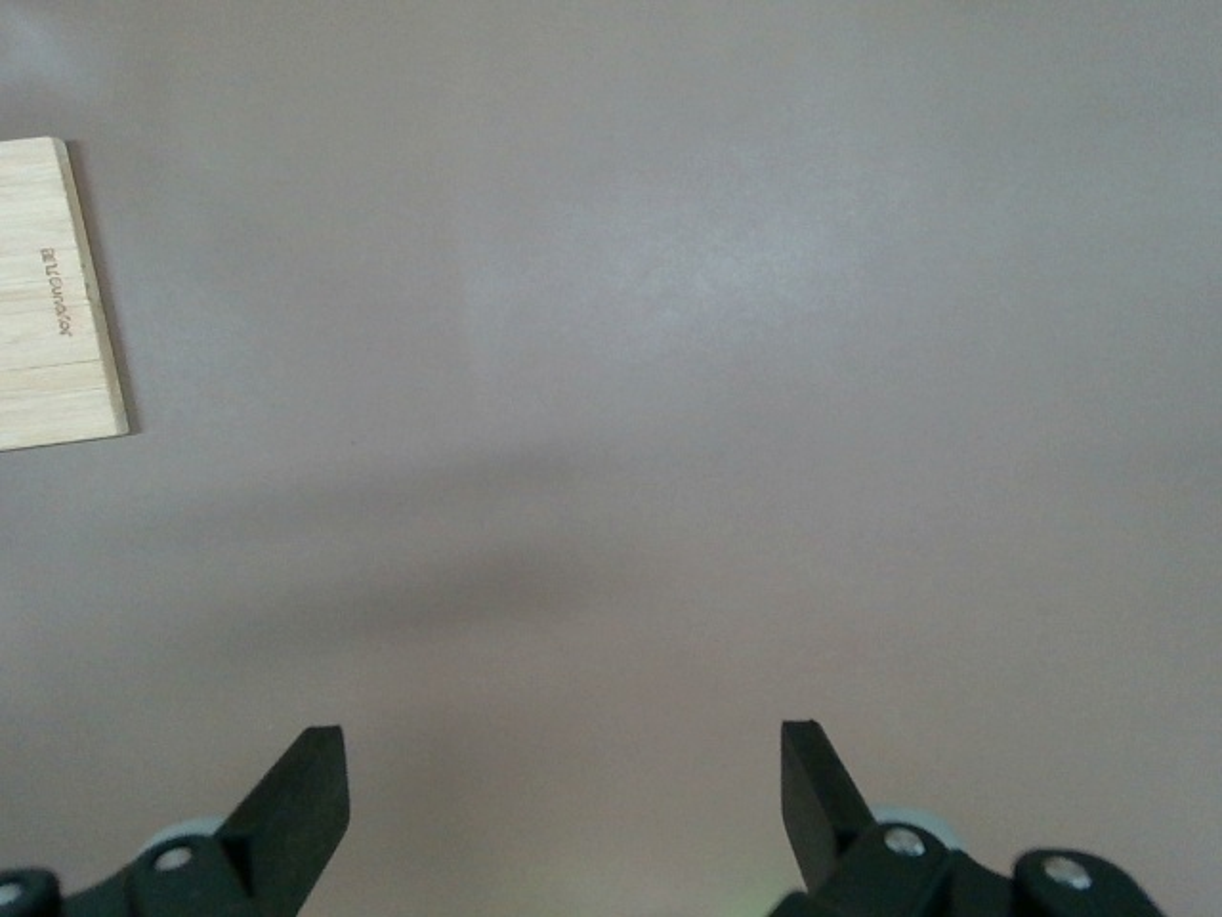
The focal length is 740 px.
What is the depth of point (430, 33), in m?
0.580
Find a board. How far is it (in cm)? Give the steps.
Position in the image: (62, 396)
Edge pixels: (63, 144), (63, 442)
Size in the image = 442 - 144 = 298 px
Actual size ~ 23.7 cm
Distance from the camera = focal length * actual size / size in the image = 740 * 23.7 / 298 = 58.9 cm
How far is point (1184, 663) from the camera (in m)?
0.675
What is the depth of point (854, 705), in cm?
67.5
